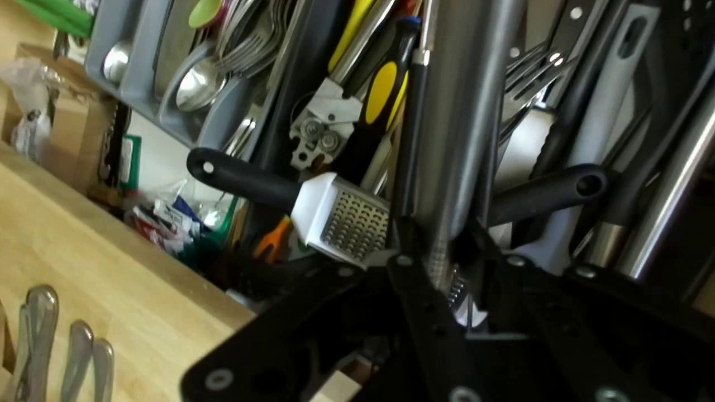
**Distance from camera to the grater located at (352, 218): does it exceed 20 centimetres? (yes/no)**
yes

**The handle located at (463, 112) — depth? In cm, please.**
13.0

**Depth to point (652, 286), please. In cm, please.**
28.4

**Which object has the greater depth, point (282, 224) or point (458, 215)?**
point (282, 224)

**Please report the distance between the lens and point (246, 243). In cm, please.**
40.9

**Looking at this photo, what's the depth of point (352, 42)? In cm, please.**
34.8

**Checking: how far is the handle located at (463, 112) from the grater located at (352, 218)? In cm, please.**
20.8

